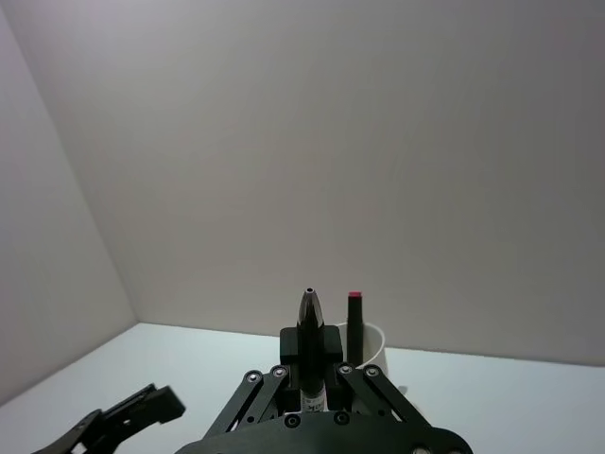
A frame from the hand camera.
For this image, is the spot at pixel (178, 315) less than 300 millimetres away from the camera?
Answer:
no
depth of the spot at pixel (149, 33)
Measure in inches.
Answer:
21.7 inches
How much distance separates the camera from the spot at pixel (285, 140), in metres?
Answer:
0.500 metres
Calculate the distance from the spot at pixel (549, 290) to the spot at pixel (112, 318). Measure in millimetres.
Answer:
843 millimetres
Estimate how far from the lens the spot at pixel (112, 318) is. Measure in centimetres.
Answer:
84.7 centimetres
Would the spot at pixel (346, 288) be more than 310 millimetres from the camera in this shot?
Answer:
yes
